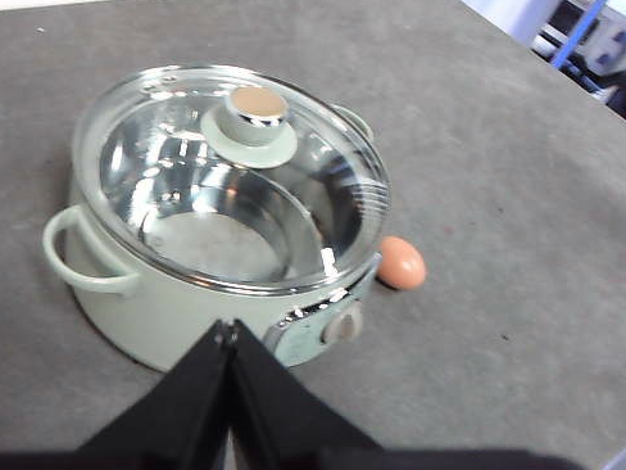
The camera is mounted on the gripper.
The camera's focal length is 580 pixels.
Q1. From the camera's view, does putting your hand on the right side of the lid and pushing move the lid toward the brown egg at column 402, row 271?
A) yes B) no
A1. B

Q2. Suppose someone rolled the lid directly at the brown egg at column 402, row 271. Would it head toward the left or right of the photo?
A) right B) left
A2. A

